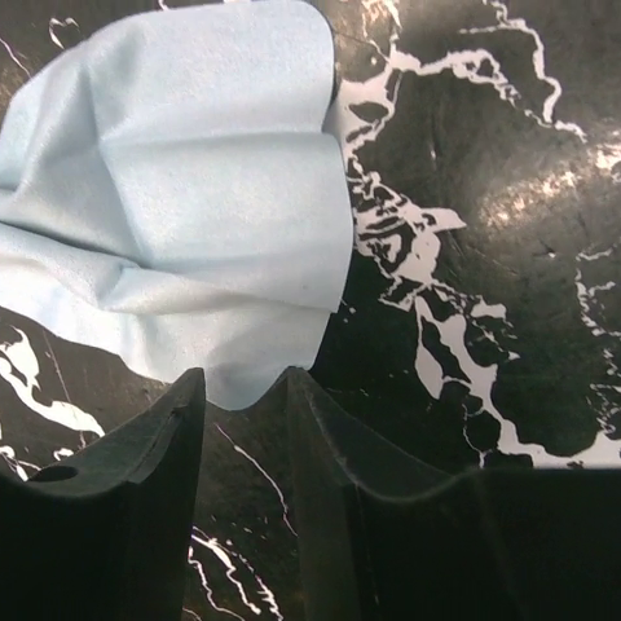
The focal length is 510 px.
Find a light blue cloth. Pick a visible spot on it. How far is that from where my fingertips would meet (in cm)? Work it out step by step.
Where the fingertips would meet: pixel (245, 383), depth ≈ 14.9 cm
Light blue cloth: pixel (159, 214), depth ≈ 13.7 cm
Ahead = object depth - fingertip depth = 13.7 - 14.9 = -1.2 cm
Right of the fingertips ≈ -2.3 cm
Down from the fingertips ≈ -4.7 cm
Straight-line distance = √(ahead² + right² + down²) = √((-1.2)² + (-2.3)² + (-4.7)²) = 5.4 cm
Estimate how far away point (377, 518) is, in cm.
4.6
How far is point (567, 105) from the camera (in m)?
0.104
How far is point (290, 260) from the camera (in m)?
0.130
